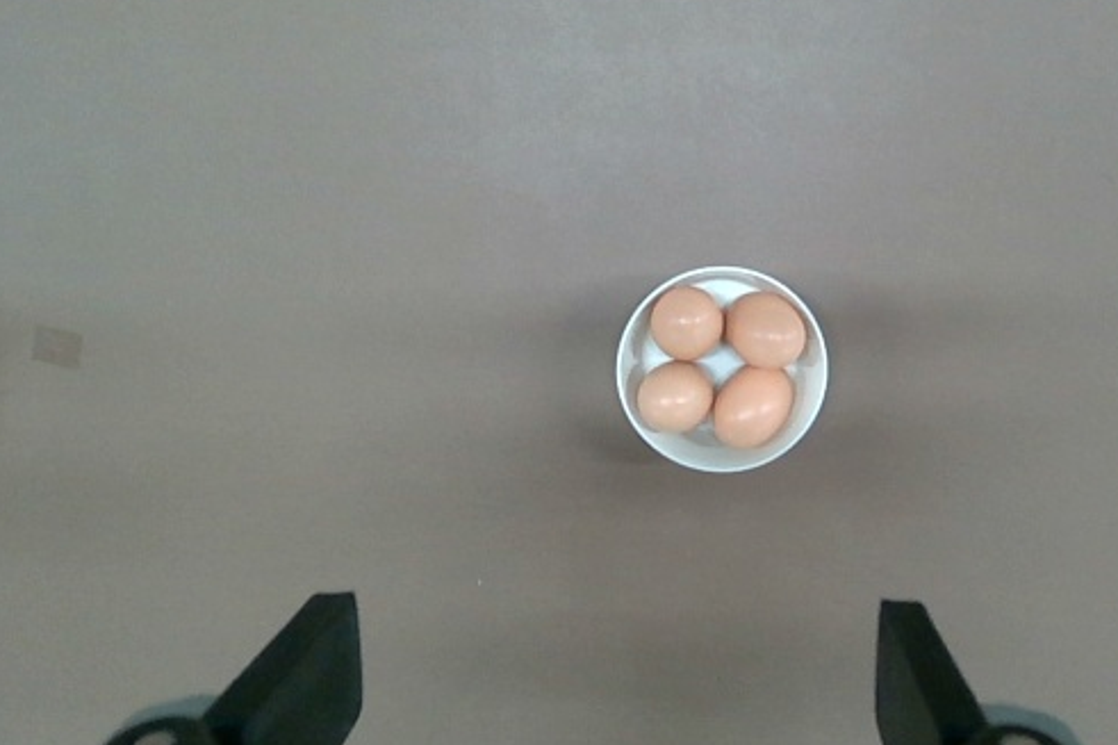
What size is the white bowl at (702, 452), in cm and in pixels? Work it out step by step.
Physical span ≈ 12.1 cm
Edges: (618, 370), (827, 370)
Span in the image = 827 - 618 = 209 px
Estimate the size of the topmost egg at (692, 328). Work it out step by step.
Physical span ≈ 4.0 cm
Edges: (661, 297), (711, 347)
Span in the image = sqrt((711 - 661)^2 + (347 - 297)^2) = 71 px
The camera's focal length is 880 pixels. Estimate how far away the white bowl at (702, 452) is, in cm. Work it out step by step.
Distance from the camera = focal length * physical span / span in the image = 880 * 12.1 / 209 = 50.9 cm
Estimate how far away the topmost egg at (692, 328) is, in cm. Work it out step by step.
Distance from the camera = focal length * physical span / span in the image = 880 * 4.0 / 71 = 49.6 cm
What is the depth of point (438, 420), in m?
0.55
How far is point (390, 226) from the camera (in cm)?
53.7
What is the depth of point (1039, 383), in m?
0.55
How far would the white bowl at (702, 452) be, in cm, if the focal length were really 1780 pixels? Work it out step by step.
Distance from the camera = focal length * physical span / span in the image = 1780 * 12.1 / 209 = 103.1 cm
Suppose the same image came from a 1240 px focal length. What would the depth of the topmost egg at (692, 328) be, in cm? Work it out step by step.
Distance from the camera = focal length * physical span / span in the image = 1240 * 4.0 / 71 = 69.9 cm
